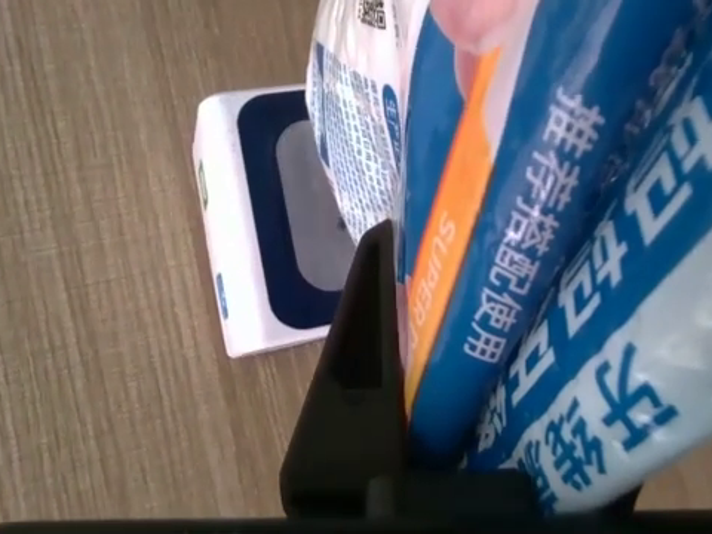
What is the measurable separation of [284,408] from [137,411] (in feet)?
0.18

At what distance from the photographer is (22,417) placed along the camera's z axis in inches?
6.76

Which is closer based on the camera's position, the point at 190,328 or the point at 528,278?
the point at 528,278

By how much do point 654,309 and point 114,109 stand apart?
0.21 meters

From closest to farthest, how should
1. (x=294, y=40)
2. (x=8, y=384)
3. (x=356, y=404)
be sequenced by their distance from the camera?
(x=356, y=404) < (x=8, y=384) < (x=294, y=40)

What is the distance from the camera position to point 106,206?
0.19 metres

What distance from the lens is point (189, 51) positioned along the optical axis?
21.3 cm

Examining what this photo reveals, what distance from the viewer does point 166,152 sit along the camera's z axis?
20.4 cm

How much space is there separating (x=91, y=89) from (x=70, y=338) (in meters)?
0.10

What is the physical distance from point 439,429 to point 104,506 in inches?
6.10

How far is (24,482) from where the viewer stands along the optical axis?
168mm

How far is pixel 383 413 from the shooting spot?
77 millimetres

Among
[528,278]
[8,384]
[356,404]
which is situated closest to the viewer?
[528,278]

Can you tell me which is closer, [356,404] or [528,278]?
[528,278]

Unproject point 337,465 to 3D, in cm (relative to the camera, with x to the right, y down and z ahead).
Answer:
(-0.3, 2.9, 7.2)

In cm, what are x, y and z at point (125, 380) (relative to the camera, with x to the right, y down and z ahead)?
(-8.5, 4.2, 18.3)

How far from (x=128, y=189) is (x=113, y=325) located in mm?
54

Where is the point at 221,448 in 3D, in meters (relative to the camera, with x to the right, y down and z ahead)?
(-0.051, 0.070, 0.188)

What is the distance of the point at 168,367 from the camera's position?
188mm

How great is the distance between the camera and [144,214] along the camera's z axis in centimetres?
19.7

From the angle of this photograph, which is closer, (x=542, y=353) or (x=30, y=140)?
(x=542, y=353)

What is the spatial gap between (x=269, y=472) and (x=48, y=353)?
92 millimetres

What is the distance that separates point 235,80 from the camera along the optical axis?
0.22 meters
